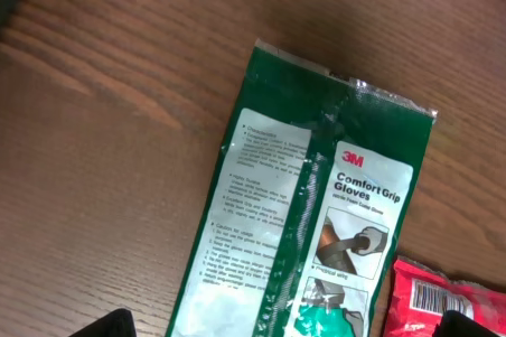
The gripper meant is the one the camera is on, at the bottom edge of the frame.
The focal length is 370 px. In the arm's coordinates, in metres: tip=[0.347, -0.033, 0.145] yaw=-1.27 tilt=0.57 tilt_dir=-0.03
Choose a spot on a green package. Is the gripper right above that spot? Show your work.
Green package: at (322, 147)
Where the gripper would land: (235, 271)
Error right in the picture ~ 0.057 m
Error up in the picture ~ 0.084 m
Picture right, in the arm's axes = (cos(yaw), sin(yaw)) = (cos(-1.27), sin(-1.27)) = (0.296, -0.955)
Picture up, in the arm's axes = (-sin(yaw), cos(yaw)) = (0.955, 0.296)
Move = error right * picture right + error up * picture up = 0.057 * (0.296, -0.955) + 0.084 * (0.955, 0.296) = (0.097, -0.030) m
New position = tip + move = (0.347, -0.033) + (0.097, -0.030) = (0.444, -0.063) m
Distance to move = sqrt(0.097**2 + (-0.030)**2) = 0.102 m
Lined up (within 0.02 m)? 0.102 >= 0.02, so no
